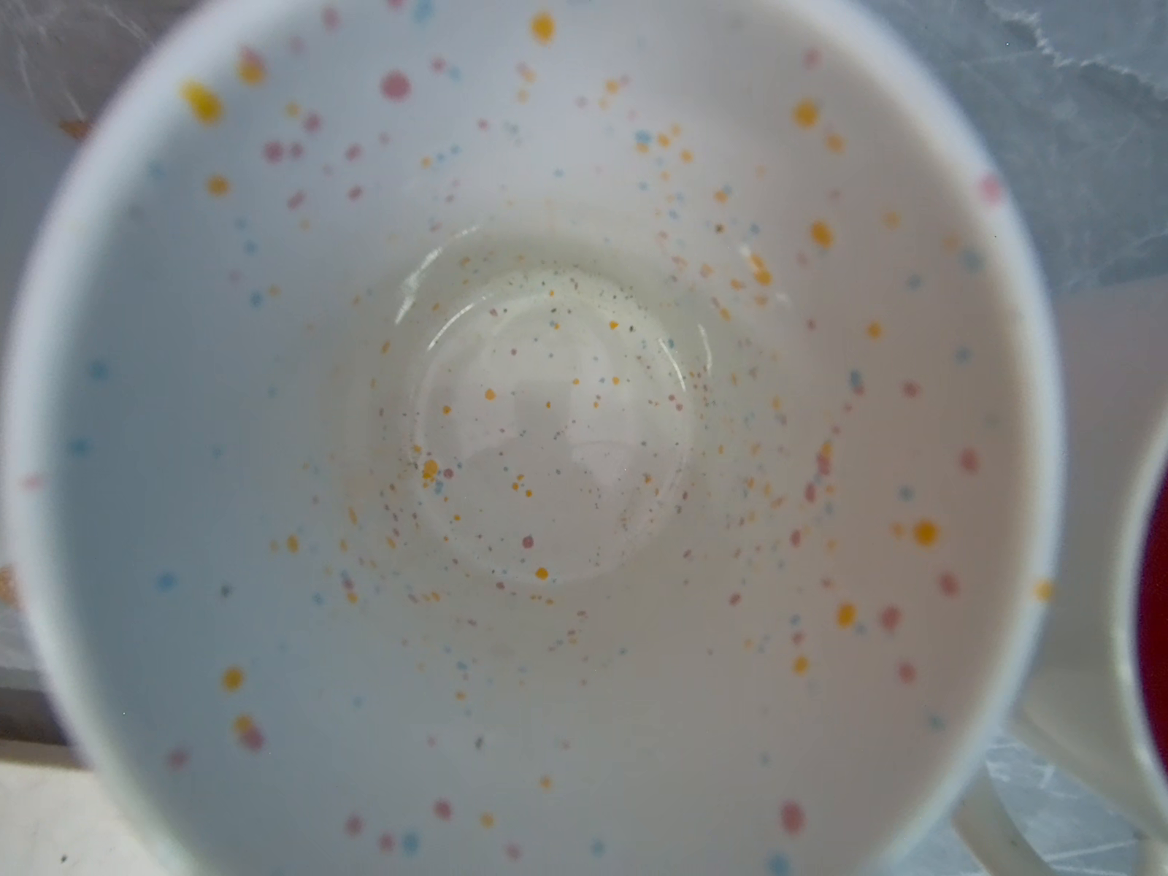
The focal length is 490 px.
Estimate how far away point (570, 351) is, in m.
0.125
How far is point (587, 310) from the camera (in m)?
0.124
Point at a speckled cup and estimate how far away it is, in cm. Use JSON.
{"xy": [533, 399], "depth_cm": 12.5}
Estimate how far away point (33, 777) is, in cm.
13.3
